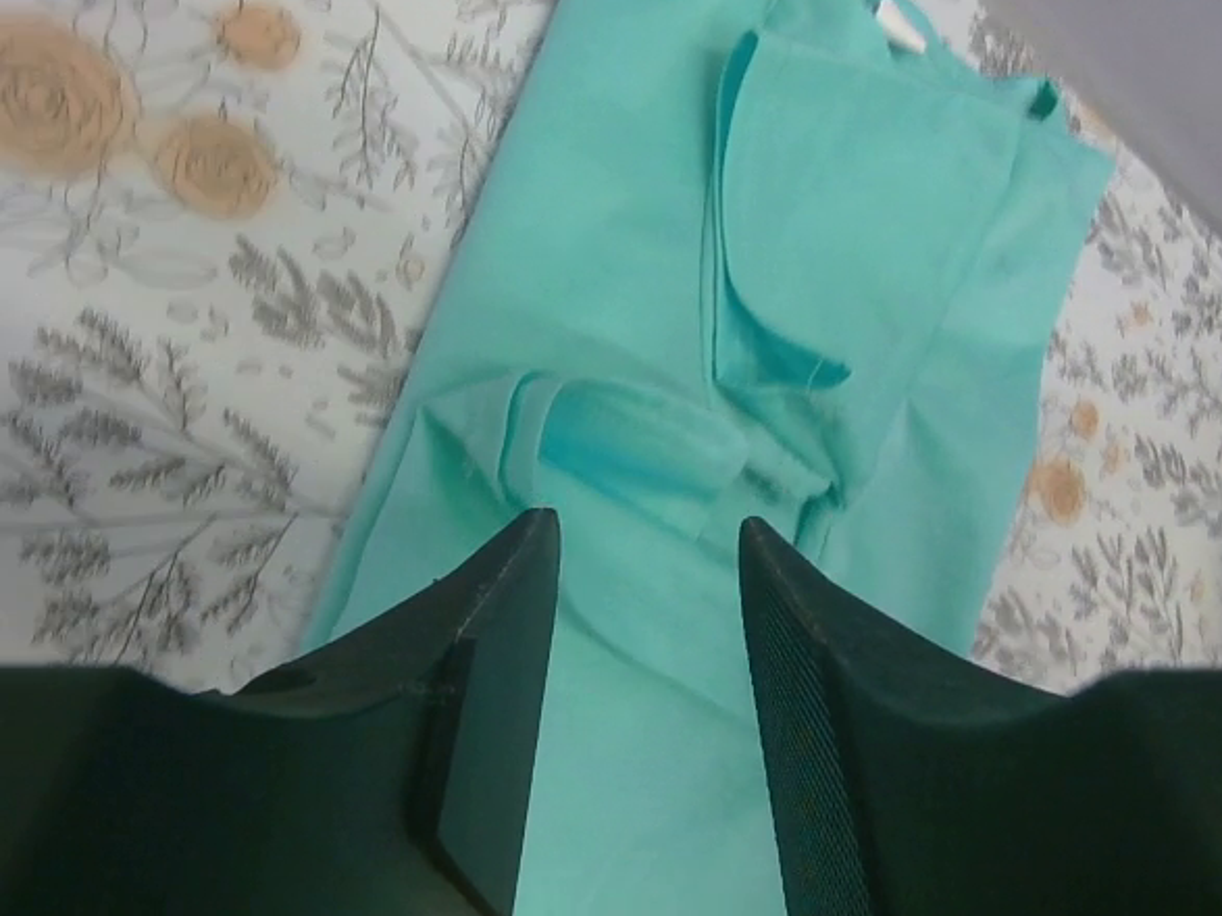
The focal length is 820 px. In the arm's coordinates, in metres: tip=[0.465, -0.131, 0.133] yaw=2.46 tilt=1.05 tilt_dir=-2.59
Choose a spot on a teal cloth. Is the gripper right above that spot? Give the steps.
Teal cloth: pixel (771, 248)
Where the gripper would land: (473, 520)
Gap right in the picture ≈ 0.102 m
Gap up in the picture ≈ 0.095 m
Picture right, in the arm's axes = (cos(yaw), sin(yaw)) = (cos(2.46), sin(2.46)) = (-0.777, 0.630)
Picture up, in the arm's axes = (-sin(yaw), cos(yaw)) = (-0.630, -0.777)
Move = gap right × picture right + gap up × picture up = 0.102 × (-0.777, 0.630) + 0.095 × (-0.630, -0.777) = (-0.139, -0.010) m
Goal = tip + move = (0.465, -0.131) + (-0.139, -0.010) = (0.326, -0.141) m
Length of the move = √((-0.139)² + (-0.010)²) = 0.139 m
Lined up (within 0.02 m)? 0.139 ≥ 0.02, so no
